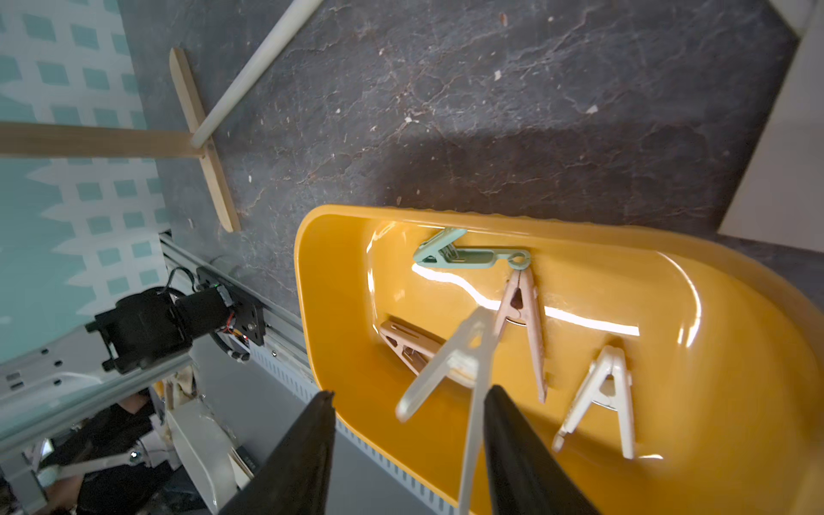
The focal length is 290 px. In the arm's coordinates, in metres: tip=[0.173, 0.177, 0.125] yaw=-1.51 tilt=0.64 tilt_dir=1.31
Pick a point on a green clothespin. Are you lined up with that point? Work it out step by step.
Green clothespin: pixel (436, 254)
Going straight down, the gripper lands at: (506, 296)
Gap right in the image ≈ -0.047 m
Gap up in the image ≈ 0.019 m
Image right, in the arm's axes = (cos(yaw), sin(yaw)) = (cos(-1.51), sin(-1.51)) = (0.061, -0.998)
Image up, in the arm's axes = (-sin(yaw), cos(yaw)) = (0.998, 0.061)
Move = gap right × image right + gap up × image up = -0.047 × (0.061, -0.998) + 0.019 × (0.998, 0.061) = (0.016, 0.048) m
Target = tip + move = (0.173, 0.177) + (0.016, 0.048) = (0.189, 0.225) m
Distance to move = √(0.016² + 0.048²) = 0.051 m
Lined up (within 0.02 m)? 0.051 ≥ 0.02, so no
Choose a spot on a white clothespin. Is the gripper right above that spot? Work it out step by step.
White clothespin: pixel (602, 390)
Going straight down, the gripper lands at: (506, 296)
Gap right in the image ≈ 0.057 m
Gap up in the image ≈ -0.042 m
Image right, in the arm's axes = (cos(yaw), sin(yaw)) = (cos(-1.51), sin(-1.51)) = (0.061, -0.998)
Image up, in the arm's axes = (-sin(yaw), cos(yaw)) = (0.998, 0.061)
Move = gap right × image right + gap up × image up = 0.057 × (0.061, -0.998) + (-0.042) × (0.998, 0.061) = (-0.038, -0.059) m
Target = tip + move = (0.173, 0.177) + (-0.038, -0.059) = (0.135, 0.118) m
Distance to move = √((-0.038)² + (-0.059)²) = 0.070 m
Lined up (within 0.02 m)? 0.070 ≥ 0.02, so no
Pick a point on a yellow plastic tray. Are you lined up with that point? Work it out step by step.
Yellow plastic tray: pixel (713, 326)
Going straight down, the gripper lands at: (506, 296)
Gap right in the image ≈ 0.092 m
Gap up in the image ≈ 0.007 m, ignoring height (the point only appears below the landing spot because of the viewpoint)
Image right, in the arm's axes = (cos(yaw), sin(yaw)) = (cos(-1.51), sin(-1.51)) = (0.061, -0.998)
Image up, in the arm's axes = (-sin(yaw), cos(yaw)) = (0.998, 0.061)
Move = gap right × image right + gap up × image up = 0.092 × (0.061, -0.998) + 0.007 × (0.998, 0.061) = (0.013, -0.091) m
Target = tip + move = (0.173, 0.177) + (0.013, -0.091) = (0.186, 0.086) m
Distance to move = √(0.013² + (-0.091)²) = 0.092 m
Lined up (within 0.02 m)? 0.092 ≥ 0.02, so no
